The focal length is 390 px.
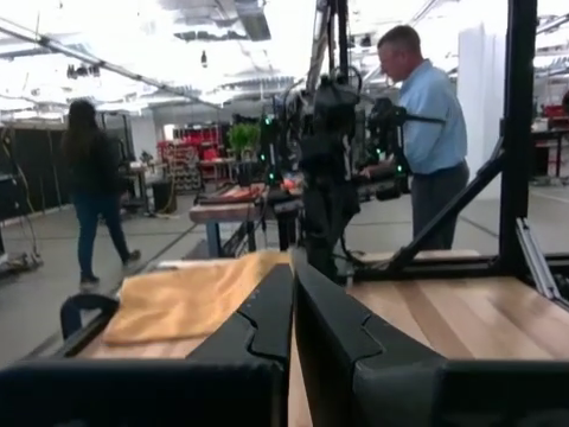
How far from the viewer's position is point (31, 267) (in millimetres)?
3550

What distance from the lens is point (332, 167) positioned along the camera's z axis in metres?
0.55

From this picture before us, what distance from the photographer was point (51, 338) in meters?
2.25

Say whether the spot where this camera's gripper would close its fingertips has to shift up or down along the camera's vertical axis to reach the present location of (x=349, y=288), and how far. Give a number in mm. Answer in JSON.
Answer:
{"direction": "down", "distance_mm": 119}

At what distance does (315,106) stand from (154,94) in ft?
16.37

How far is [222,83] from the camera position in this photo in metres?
4.98

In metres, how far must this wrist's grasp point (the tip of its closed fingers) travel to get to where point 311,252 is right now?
0.65

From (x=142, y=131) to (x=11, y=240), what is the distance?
207.4cm

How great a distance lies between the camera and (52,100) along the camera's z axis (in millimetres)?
4789

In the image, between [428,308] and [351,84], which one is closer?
[351,84]

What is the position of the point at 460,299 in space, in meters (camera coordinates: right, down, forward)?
(0.285, 0.140, 0.637)

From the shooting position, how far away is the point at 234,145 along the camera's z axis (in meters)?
2.55

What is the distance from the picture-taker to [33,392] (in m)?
0.03

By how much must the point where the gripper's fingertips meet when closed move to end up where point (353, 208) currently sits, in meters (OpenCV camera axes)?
(0.095, -0.028, 0.454)

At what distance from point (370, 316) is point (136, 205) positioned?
5.49 meters

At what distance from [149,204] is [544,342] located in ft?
16.55

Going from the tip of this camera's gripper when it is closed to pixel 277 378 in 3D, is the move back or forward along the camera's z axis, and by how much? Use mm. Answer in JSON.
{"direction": "back", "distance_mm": 74}

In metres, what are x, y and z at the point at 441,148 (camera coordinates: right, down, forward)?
(0.648, -0.268, 1.627)

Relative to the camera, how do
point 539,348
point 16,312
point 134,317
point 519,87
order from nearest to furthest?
point 539,348, point 134,317, point 519,87, point 16,312

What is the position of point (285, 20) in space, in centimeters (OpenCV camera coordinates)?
(0.0, -238.1, 475.6)

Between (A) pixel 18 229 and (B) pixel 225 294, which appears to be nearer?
(B) pixel 225 294

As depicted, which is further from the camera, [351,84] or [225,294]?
[225,294]

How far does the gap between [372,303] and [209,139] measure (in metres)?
4.64

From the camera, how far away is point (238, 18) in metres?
4.59

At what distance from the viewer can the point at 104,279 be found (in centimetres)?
310.4

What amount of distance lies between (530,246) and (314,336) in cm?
73.2

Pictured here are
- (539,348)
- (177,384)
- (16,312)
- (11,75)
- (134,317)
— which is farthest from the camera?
(11,75)
